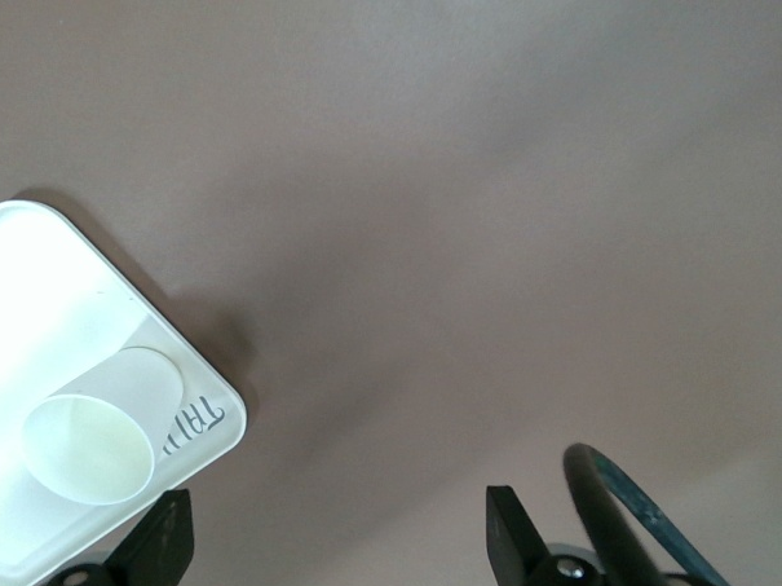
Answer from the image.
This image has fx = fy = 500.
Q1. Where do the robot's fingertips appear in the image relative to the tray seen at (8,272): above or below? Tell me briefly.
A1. The robot's fingertips appear below the tray seen at (8,272) in the image.

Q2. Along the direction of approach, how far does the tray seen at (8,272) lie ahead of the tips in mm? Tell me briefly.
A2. 175 mm more.

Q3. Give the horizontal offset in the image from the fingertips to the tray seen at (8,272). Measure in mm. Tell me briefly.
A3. About 228 mm to the left.

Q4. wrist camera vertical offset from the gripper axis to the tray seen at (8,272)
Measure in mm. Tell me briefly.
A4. Shift 67 mm up to line up.

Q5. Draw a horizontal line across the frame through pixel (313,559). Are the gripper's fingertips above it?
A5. Yes.

